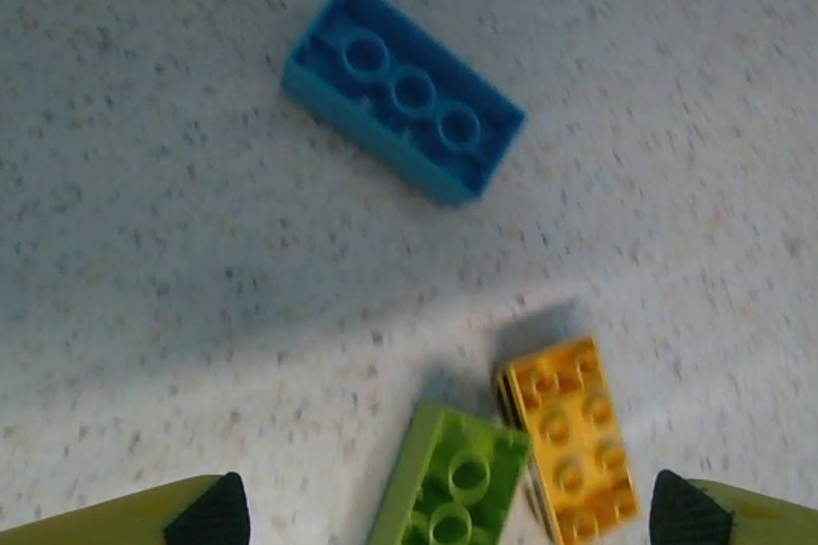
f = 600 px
from the fingertips, is the green brick near column 443, row 525 under 6.5 centimeters away No
hand lined up w/ the orange brick near column 573, row 446 to within 4.7 centimeters? No
in gripper-cam coordinates, is the blue brick near column 405, row 87 an up move or a down move? Up
Sideways distance, fingertips to the blue brick near column 405, row 87? 1.4 centimeters left
Tell me the distance from the viewpoint to the blue brick near column 405, row 87. 16.7 centimeters
